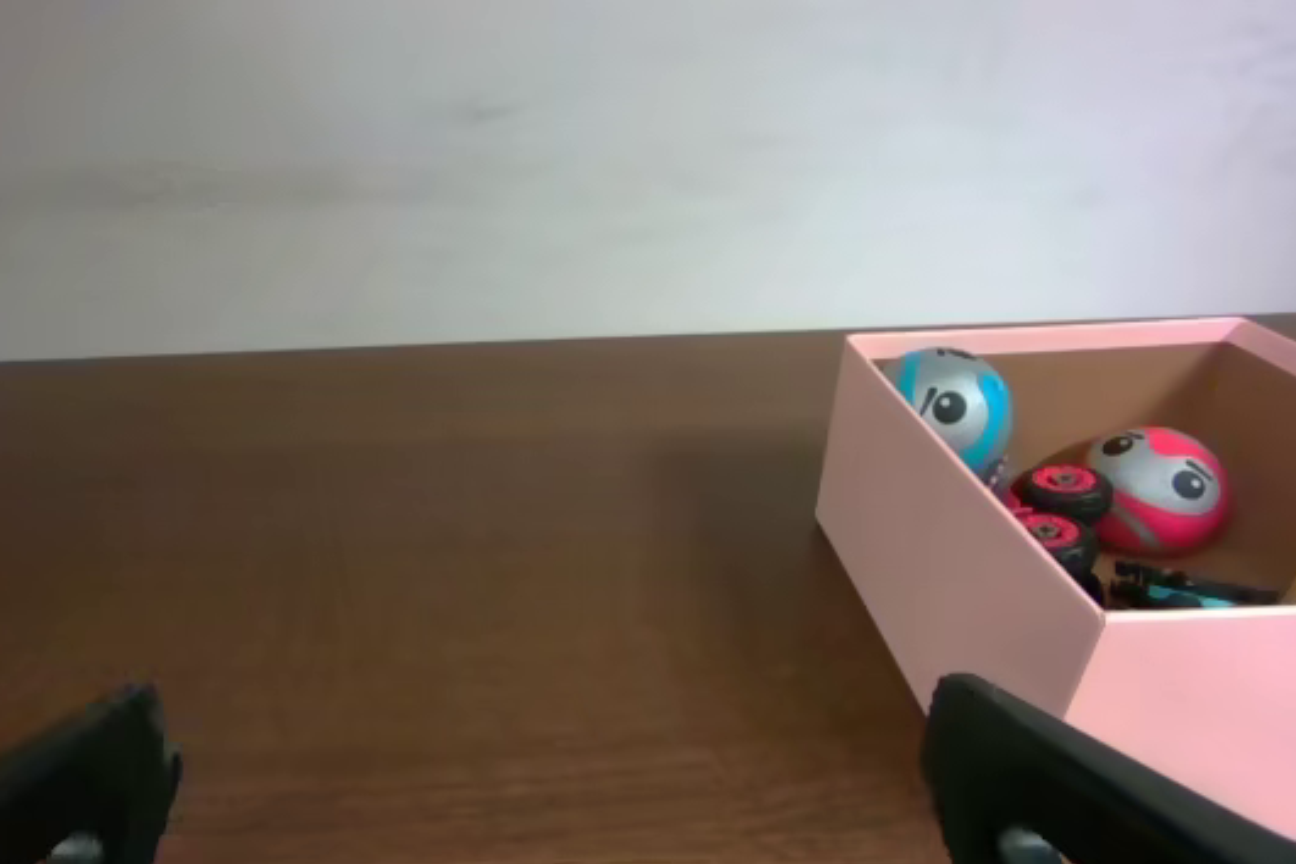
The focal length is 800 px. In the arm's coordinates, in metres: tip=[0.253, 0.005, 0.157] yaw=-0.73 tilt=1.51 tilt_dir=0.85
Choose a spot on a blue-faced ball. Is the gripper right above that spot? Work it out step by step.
Blue-faced ball: at (953, 389)
Where the gripper would land: below the image
Offset right in the image ≈ 0.159 m
Offset up in the image ≈ 0.224 m
Image right, in the arm's axes = (cos(yaw), sin(yaw)) = (cos(-0.73), sin(-0.73)) = (0.745, -0.667)
Image up, in the arm's axes = (-sin(yaw), cos(yaw)) = (0.667, 0.745)
Move = offset right × image right + offset up × image up = 0.159 × (0.745, -0.667) + 0.224 × (0.667, 0.745) = (0.268, 0.061) m
New position = tip + move = (0.253, 0.005) + (0.268, 0.061) = (0.521, 0.066) m
Length of the move = √(0.268² + 0.061²) = 0.275 m
Lined up (within 0.02 m)? 0.275 ≥ 0.02, so no
